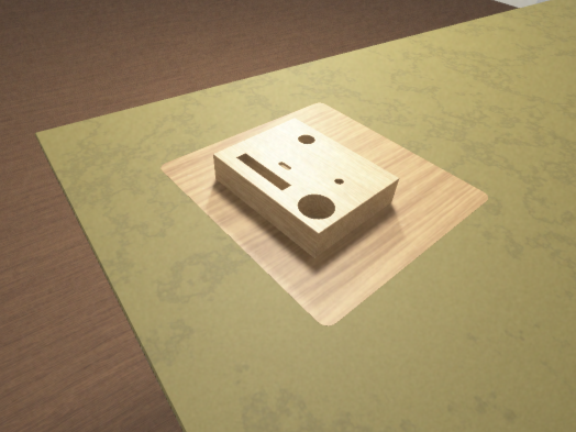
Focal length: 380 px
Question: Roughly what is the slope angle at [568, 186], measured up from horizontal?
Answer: Around 0 deg

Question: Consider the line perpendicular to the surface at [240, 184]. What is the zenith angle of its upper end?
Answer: Around 90 deg

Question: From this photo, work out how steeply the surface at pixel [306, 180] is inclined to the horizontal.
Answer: Around 0 deg

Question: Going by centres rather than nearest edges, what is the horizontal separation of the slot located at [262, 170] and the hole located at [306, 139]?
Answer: Around 0.095m

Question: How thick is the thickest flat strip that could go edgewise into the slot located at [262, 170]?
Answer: Around 0.016m

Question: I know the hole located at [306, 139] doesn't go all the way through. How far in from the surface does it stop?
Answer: Around 0.013m

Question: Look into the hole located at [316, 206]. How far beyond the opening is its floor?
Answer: Around 0.033m

